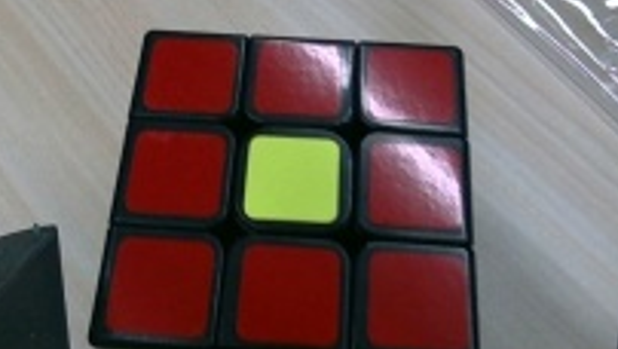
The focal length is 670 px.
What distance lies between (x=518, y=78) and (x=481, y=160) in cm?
2.8

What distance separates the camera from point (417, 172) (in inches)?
4.13

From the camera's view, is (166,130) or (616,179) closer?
(166,130)

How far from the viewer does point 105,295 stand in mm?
94

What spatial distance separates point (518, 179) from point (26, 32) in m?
0.139

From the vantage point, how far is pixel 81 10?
19.0 centimetres

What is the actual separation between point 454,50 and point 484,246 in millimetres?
62

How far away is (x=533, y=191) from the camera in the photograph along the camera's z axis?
0.550 feet

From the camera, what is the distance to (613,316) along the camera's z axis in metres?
0.154

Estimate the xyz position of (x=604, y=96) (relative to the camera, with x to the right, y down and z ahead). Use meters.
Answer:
(0.079, -0.021, 0.181)

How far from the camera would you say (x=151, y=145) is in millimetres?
105

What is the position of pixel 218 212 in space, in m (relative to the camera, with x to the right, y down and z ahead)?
(-0.014, 0.006, 0.100)

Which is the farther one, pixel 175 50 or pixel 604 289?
pixel 604 289

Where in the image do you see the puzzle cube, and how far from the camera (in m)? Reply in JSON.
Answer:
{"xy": [289, 203], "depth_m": 0.101}

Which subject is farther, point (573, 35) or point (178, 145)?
point (573, 35)

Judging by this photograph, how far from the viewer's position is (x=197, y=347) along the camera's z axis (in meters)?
0.091

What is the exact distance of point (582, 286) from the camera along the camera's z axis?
0.514ft
